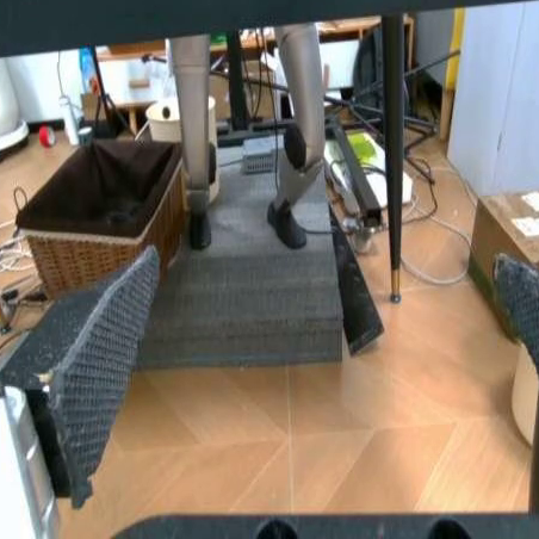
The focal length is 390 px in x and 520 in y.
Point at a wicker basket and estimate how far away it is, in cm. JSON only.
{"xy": [70, 259], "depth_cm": 105.8}
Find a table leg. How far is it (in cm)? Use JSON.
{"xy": [391, 166], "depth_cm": 104.1}
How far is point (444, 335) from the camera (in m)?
1.17
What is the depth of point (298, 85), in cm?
98.3
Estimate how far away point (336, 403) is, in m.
1.02
